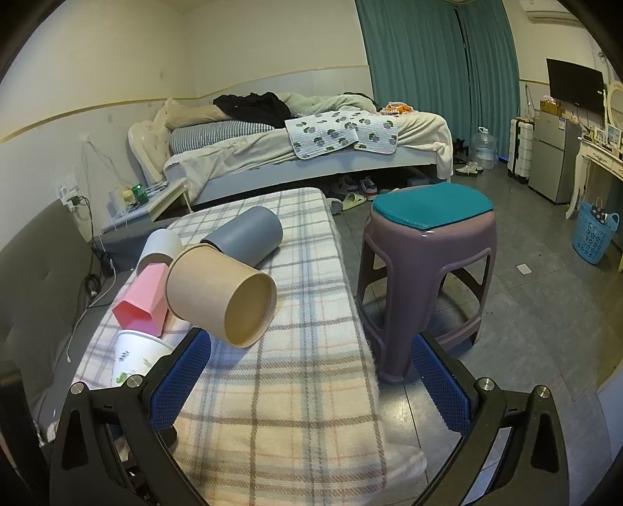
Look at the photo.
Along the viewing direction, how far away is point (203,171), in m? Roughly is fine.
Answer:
1.4 metres
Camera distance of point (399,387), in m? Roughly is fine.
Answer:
0.6 metres
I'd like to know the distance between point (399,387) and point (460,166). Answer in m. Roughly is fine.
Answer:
2.3 metres
